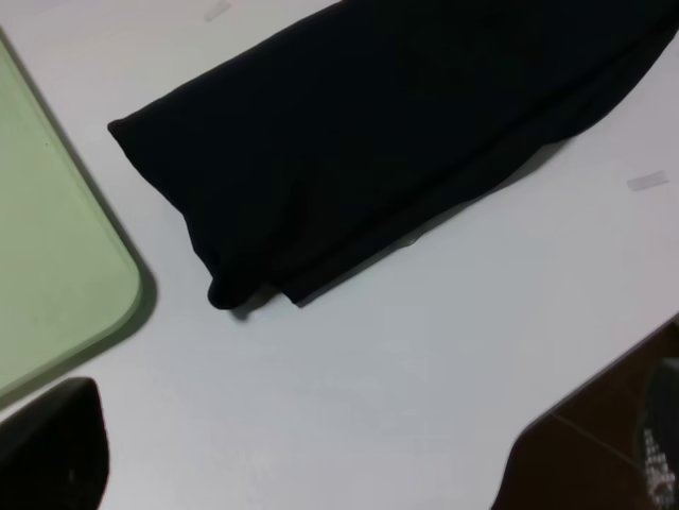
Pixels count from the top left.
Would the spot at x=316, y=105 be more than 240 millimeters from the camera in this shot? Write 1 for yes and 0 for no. 1
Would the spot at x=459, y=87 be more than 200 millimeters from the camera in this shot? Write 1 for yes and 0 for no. 1
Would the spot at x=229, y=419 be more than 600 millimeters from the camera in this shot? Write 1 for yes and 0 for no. 0
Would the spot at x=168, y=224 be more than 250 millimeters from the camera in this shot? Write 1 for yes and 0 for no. 1
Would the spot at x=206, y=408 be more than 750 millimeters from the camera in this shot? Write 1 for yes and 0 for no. 0
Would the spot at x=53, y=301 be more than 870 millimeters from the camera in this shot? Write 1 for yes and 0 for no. 0
